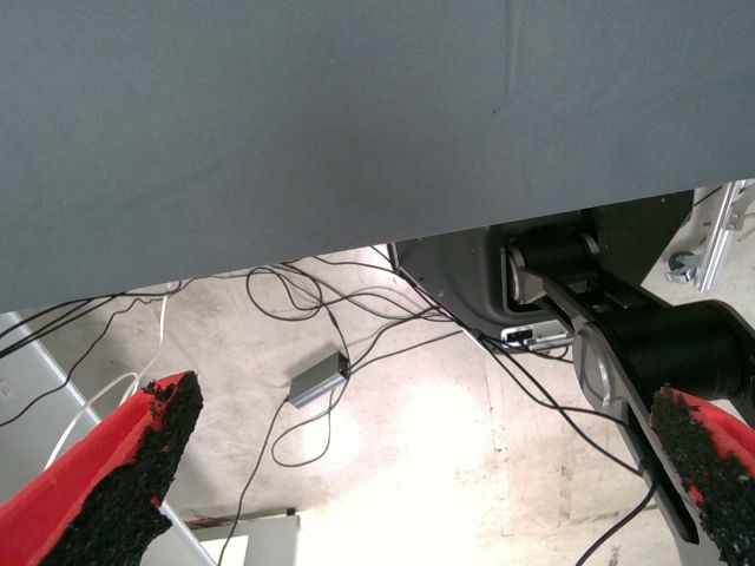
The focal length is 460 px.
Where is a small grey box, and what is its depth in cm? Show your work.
Position in the image: (328, 374)
Opposite edges: (289, 396), (347, 363)
Size in the image = sqrt((347 - 289)^2 + (396 - 363)^2) = 67 px
Physical size ≈ 24.2 cm
Depth = focal length * physical size / size in the image = 460 * 24.2 / 67 = 166.1 cm
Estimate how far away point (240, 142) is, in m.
0.246
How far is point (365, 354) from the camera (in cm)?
159.1
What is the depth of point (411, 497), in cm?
208.5
